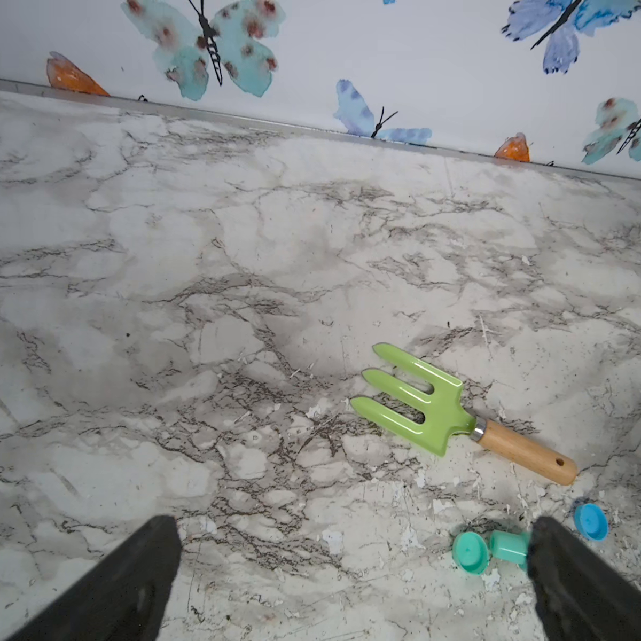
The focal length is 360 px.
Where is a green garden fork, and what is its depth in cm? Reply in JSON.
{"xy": [448, 421], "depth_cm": 31.2}
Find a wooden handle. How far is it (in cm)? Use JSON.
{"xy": [501, 439], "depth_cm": 29.7}
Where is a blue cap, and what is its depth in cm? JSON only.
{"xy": [591, 519], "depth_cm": 30.6}
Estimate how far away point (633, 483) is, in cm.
33.1
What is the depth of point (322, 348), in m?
0.322
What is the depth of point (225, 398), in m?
0.289
